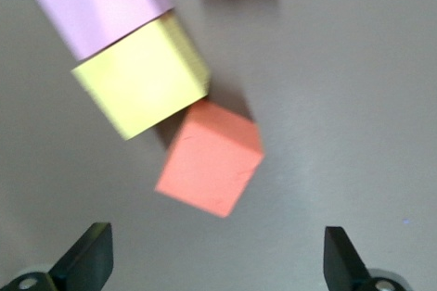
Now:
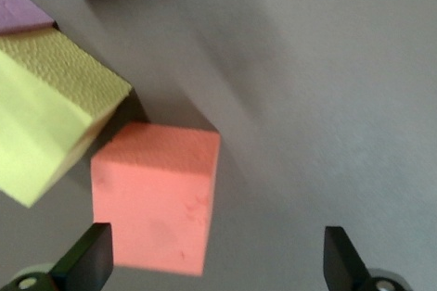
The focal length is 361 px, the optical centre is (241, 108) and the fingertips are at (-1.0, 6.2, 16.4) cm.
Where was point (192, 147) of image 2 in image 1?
[245, 130]
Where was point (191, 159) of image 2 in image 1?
[250, 140]
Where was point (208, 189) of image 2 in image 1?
[256, 163]
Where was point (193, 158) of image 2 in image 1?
[251, 139]
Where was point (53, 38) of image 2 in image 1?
[173, 23]
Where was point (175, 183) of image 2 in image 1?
[237, 153]
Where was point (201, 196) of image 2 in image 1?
[251, 166]
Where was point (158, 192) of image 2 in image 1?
[223, 155]
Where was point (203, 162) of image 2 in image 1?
[257, 144]
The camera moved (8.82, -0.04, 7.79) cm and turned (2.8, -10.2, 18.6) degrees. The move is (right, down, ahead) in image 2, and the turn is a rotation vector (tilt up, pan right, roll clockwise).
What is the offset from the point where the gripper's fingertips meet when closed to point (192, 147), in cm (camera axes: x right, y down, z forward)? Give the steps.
In image 1: (245, 130)
Lens distortion: small
Corrected for the turn = (245, 130) rotated by (-2.8, 10.2, -18.6) degrees = (319, 135)
Shift in x = 319 - 192 = 127 px
Pixels from centre = 319 - 241 = 78 px
Depth = (focal length · move right - pixels from centre · move ahead) / shift = (361 · 8.82 - 78 · 7.79) / 127 = (3184.02 - 607.62) / 127 = 2576.4 / 127 = 20.3 cm
Right of the camera = (x - centre x) · depth / focal length = (192 - 241) · 20.3 / 361 = -2.8 cm
Down from the camera = (y - centre y) · depth / focal length = (147 - 108) · 20.3 / 361 = 2.2 cm
From the fingertips = (right, down, depth) - fingertips = (-2.8, 2.2, 20.3) - (-1.0, 6.2, 16.4) = (-1.8, -4.0, 3.9) cm
If I closed now, would that point be between the fingertips? no
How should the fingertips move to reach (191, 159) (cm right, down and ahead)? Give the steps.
In image 1: (250, 140)
Lens distortion: small
Corrected for the turn = (250, 140) rotated by (-2.8, 10.2, -18.6) degrees = (327, 143)
Shift in x = 327 - 191 = 136 px
Pixels from centre = 327 - 241 = 86 px
Depth = (focal length · move right - pixels from centre · move ahead) / shift = (361 · 8.82 - 86 · 7.79) / 136 = (3184.02 - 669.94) / 136 = 2514.08 / 136 = 18.5 cm
Right of the camera = (x - centre x) · depth / focal length = (191 - 241) · 18.5 / 361 = -2.6 cm
Down from the camera = (y - centre y) · depth / focal length = (159 - 108) · 18.5 / 361 = 2.6 cm
From the fingertips = (right, down, depth) - fingertips = (-2.6, 2.6, 18.5) - (-1.0, 6.2, 16.4) = (-1.6, -3.6, 2.1) cm
If I closed now, would that point be between the fingertips? no
